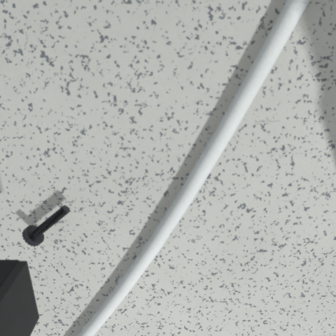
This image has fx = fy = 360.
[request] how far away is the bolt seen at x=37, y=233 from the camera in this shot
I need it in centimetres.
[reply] About 12.1 centimeters from the camera.
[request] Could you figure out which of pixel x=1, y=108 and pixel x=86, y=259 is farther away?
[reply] Pixel x=86, y=259 is further away.
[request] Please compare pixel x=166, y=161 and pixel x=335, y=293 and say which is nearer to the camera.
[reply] Pixel x=166, y=161, I think.
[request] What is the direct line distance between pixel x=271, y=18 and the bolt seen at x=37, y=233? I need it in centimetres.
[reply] Looks like 9.8 centimeters.
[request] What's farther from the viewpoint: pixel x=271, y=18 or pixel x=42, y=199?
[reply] The farther one is pixel x=42, y=199.
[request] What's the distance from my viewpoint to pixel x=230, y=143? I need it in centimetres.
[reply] Around 11.1 centimeters.
